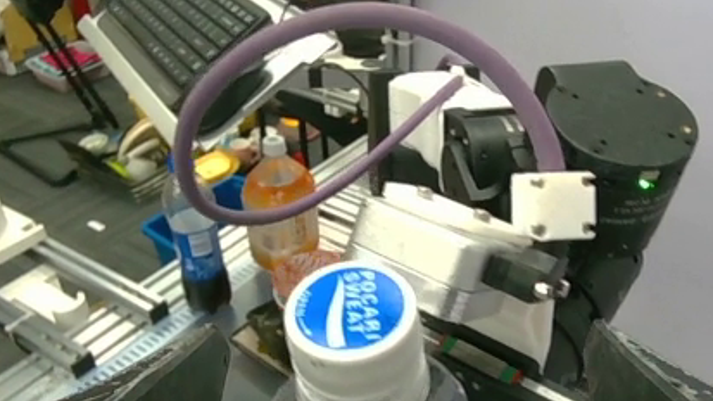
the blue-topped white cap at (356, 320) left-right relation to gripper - left
